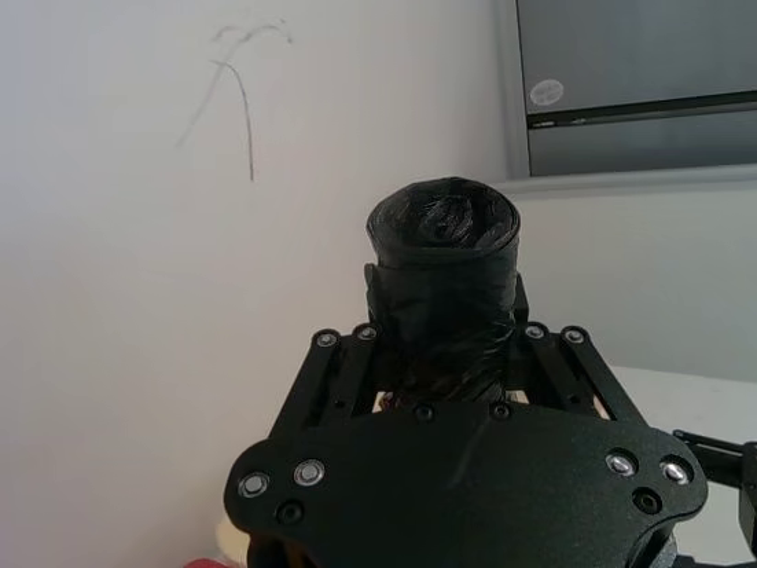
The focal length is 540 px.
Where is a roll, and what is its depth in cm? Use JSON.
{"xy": [444, 279], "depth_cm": 14.4}
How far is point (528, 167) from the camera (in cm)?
117.7
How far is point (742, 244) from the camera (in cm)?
77.6
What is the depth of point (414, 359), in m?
0.154
